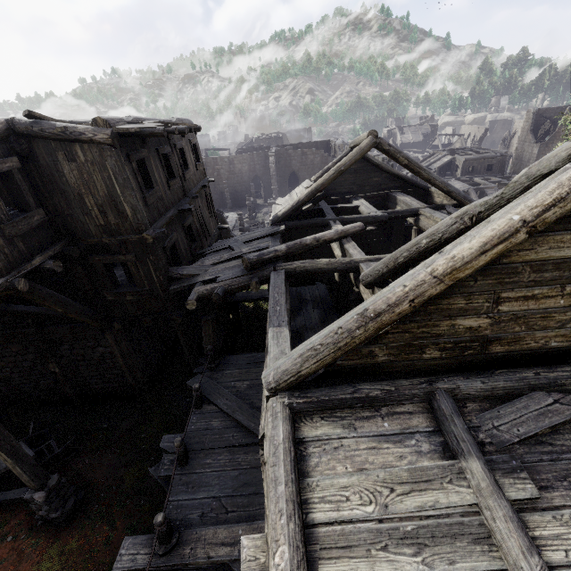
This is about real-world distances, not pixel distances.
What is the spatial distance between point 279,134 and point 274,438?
84478 mm

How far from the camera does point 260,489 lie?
5855 millimetres

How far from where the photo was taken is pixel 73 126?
7078 mm

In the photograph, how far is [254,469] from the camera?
20.4 ft

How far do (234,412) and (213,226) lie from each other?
1168 cm

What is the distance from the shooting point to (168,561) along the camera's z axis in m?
4.96

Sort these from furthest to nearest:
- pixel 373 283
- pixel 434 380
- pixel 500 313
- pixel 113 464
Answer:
1. pixel 113 464
2. pixel 373 283
3. pixel 434 380
4. pixel 500 313

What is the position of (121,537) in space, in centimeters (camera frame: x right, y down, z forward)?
(-396, 610, 691)

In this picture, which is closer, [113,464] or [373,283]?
[373,283]

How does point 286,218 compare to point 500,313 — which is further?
point 286,218

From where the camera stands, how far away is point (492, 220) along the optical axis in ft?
10.5

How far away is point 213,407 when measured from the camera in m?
7.84

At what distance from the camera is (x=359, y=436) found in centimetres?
364

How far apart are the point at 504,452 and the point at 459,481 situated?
0.71 meters

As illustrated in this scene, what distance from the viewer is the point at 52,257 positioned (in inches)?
314

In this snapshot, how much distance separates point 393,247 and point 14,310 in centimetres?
1598

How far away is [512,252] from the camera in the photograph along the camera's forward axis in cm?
331

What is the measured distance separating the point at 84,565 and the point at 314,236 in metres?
9.99

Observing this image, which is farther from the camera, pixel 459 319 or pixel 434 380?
pixel 434 380

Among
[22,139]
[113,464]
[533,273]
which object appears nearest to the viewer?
[533,273]

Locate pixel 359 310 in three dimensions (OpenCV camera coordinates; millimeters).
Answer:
(960, 320, 3723)

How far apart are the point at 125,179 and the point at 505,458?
941 cm

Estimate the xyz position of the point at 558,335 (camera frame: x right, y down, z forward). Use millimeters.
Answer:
(3737, 691, 3914)
